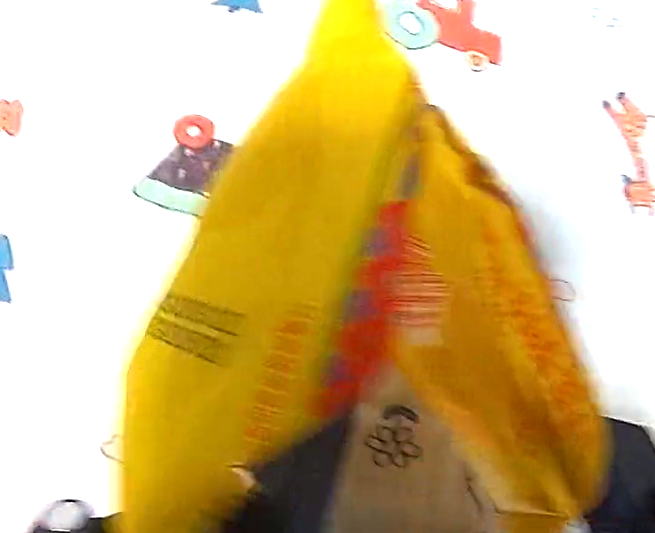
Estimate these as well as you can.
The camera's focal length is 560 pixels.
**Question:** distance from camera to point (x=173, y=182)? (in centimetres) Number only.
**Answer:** 14.2

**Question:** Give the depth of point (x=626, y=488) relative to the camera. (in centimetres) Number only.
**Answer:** 7.2

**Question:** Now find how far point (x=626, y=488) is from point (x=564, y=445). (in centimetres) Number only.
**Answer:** 1.5

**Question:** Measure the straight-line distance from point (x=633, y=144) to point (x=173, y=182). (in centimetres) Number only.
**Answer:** 15.6

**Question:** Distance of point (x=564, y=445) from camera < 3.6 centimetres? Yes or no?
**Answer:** no

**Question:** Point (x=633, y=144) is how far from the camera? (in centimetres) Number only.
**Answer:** 17.7

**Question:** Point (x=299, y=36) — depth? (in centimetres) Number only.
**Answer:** 16.3

